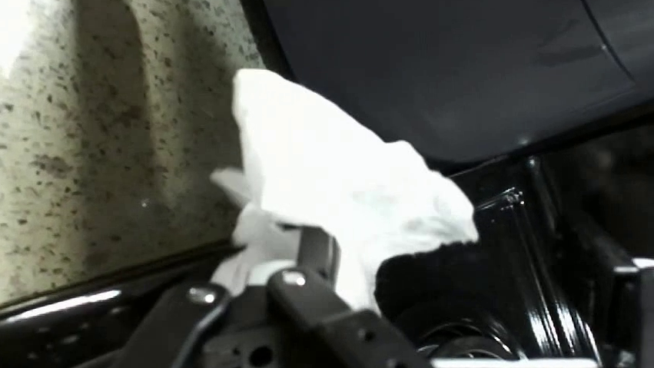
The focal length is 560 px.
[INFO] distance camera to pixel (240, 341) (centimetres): 11.4
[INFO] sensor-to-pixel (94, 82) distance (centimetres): 22.7
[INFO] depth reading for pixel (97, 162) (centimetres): 21.8
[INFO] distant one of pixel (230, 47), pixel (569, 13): pixel (230, 47)
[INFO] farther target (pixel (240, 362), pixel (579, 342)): pixel (579, 342)
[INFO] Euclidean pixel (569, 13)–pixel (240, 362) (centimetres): 17.8
